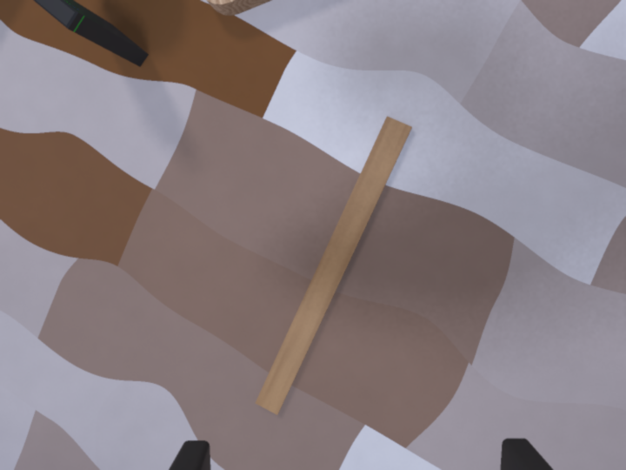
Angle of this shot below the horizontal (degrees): 79°
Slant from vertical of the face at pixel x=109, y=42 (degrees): 0°
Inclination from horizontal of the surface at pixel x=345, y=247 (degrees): 0°
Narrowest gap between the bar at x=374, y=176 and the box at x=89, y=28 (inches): 5.0 inches
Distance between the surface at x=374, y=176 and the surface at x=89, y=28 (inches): 5.6 inches
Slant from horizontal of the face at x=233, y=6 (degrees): 90°
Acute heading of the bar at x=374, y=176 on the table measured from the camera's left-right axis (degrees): 65°
